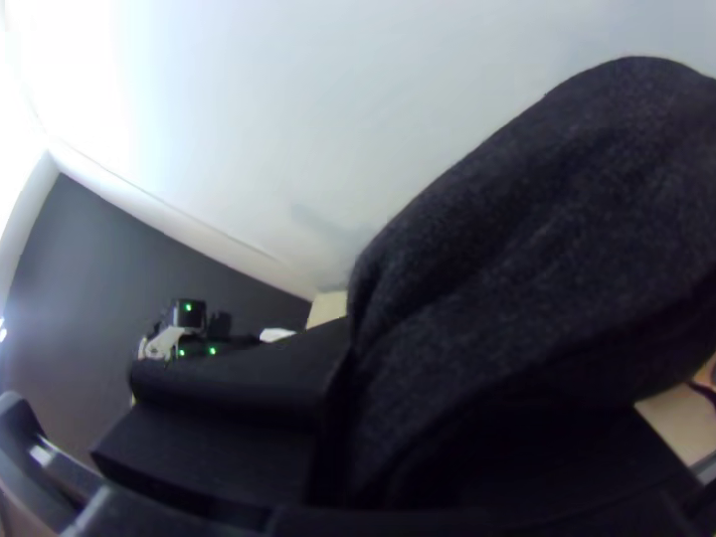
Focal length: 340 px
Question: What's the depth to the point at (407, 128)? [mm] A rough figure will do.
Answer: 449

Question: The point at (187, 98): less than 400 millimeters from camera?
Answer: nope

Question: Give me the depth of the point at (523, 79). [mm] A rough figure will do.
Answer: 307

Question: depth of the point at (151, 290)
[mm] A rough figure will do.
Answer: 1523

Question: How far is the point at (163, 77) from where the picture was taken? [mm] A rough figure will do.
Answer: 461

Question: What is the depth value of the point at (277, 322)? [mm] A rough figure will do.
Answer: 1893

